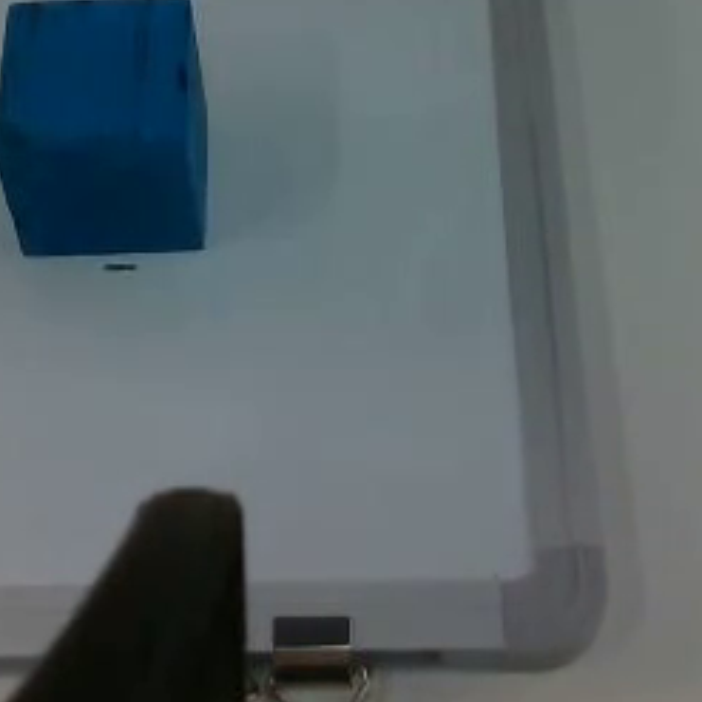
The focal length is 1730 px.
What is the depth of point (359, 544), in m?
0.41
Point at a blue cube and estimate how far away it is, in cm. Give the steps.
Position in the image: (103, 109)
Opposite edges: (93, 2), (104, 254)
Span in pixels = √((104 - 93)² + (254 - 2)²) = 252 px
True span ≈ 6.7 cm
Distance = focal length · true span / span in pixels = 1730 · 6.7 / 252 = 46.0 cm
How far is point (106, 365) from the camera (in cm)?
44.2
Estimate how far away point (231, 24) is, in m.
0.52
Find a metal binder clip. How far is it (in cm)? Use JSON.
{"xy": [311, 649], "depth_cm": 38.8}
